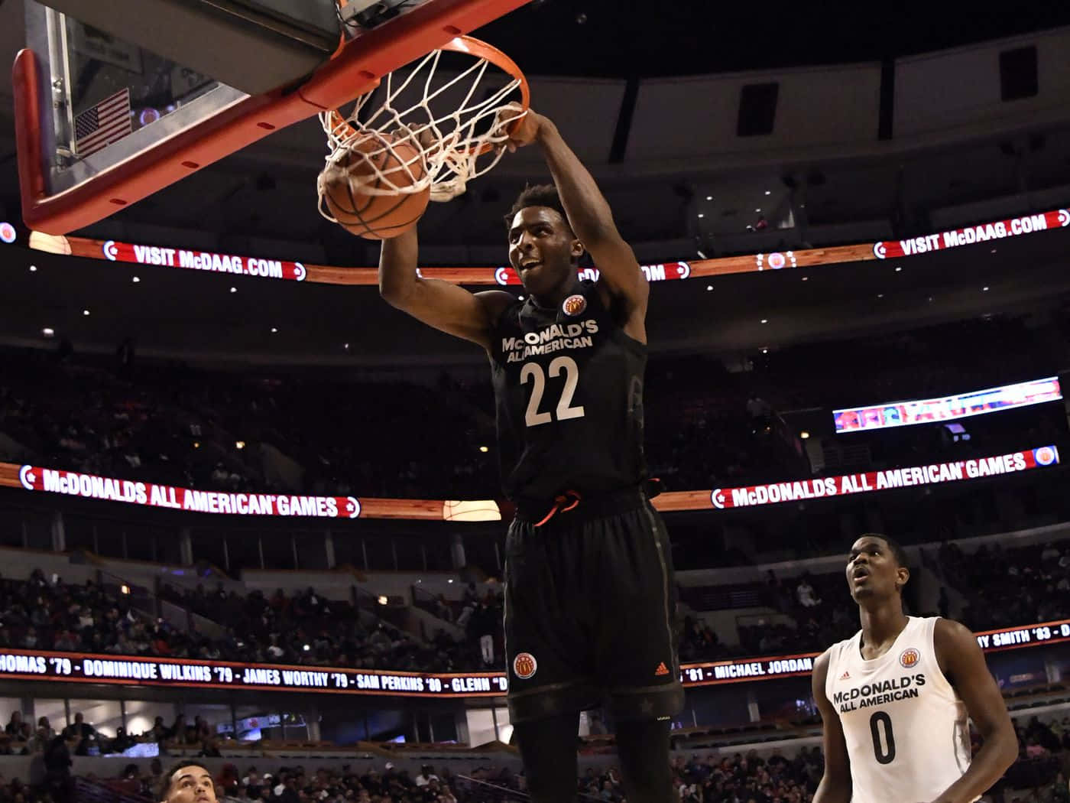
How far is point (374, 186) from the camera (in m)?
3.65
